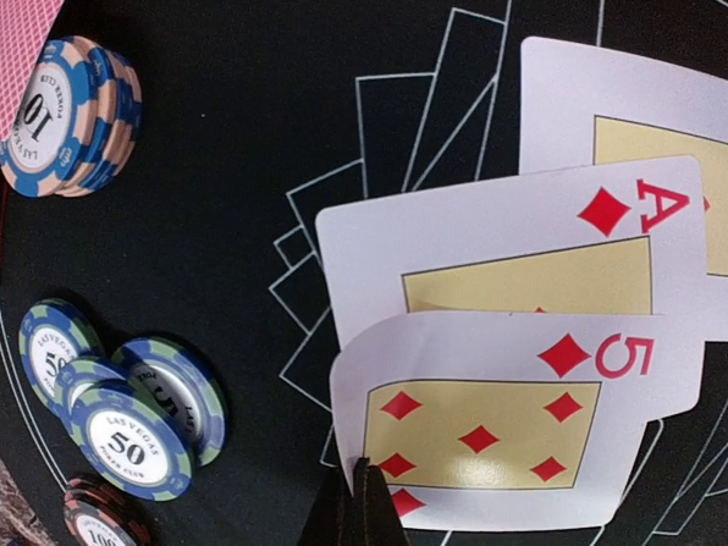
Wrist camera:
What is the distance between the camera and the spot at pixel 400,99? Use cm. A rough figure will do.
8
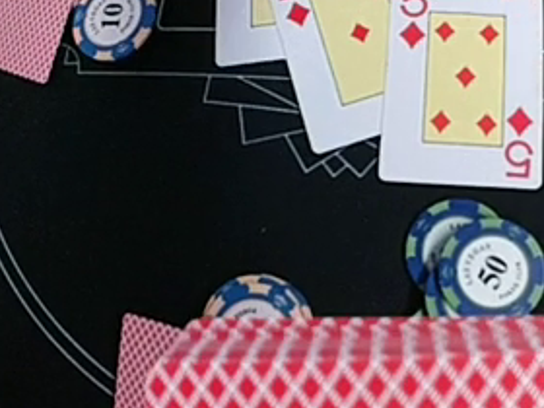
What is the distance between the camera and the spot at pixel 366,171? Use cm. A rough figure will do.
26
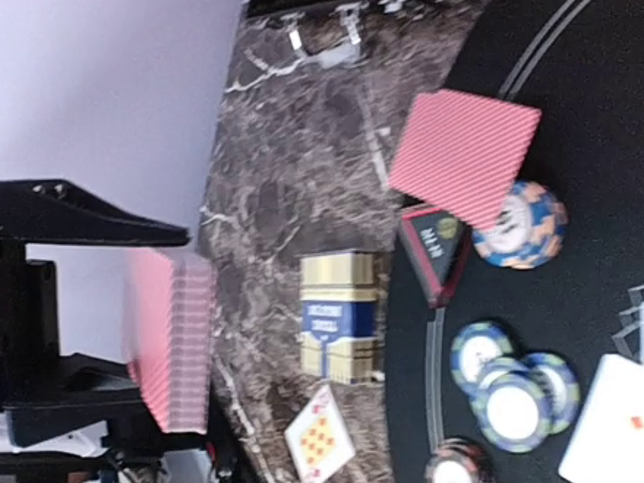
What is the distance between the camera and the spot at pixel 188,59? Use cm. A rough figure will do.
63
